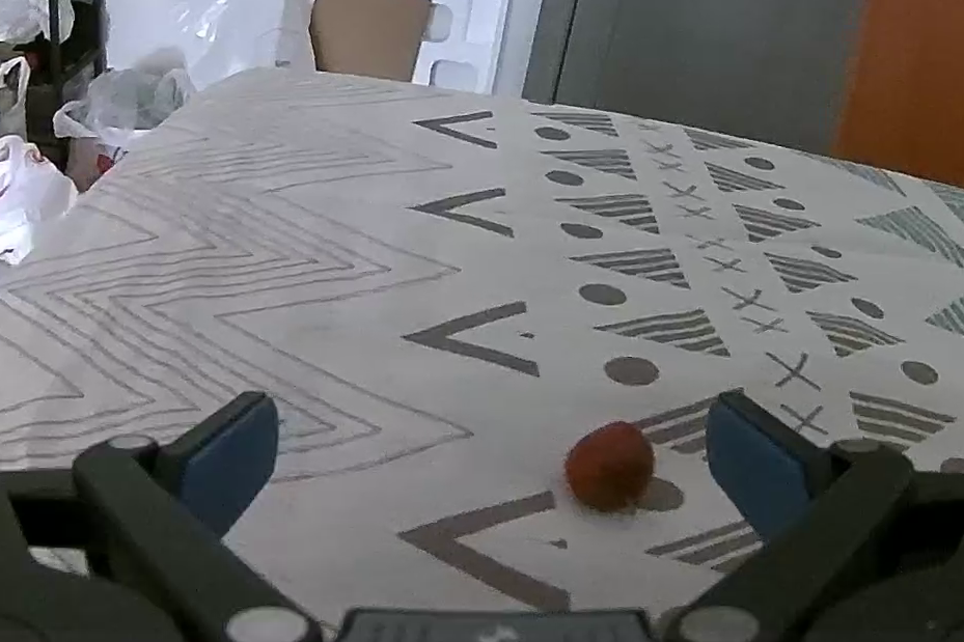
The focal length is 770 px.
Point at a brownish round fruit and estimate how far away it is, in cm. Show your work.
Location: (609, 466)
Edge pixels: (570, 489), (652, 448)
Apparent size = √((652 - 570)² + (489 - 448)²) = 92 px
Actual size ≈ 2.6 cm
Distance from the camera = focal length · actual size / apparent size = 770 · 2.6 / 92 = 21.8 cm
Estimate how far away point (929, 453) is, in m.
0.25
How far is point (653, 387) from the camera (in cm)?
25.1
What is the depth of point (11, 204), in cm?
121.6
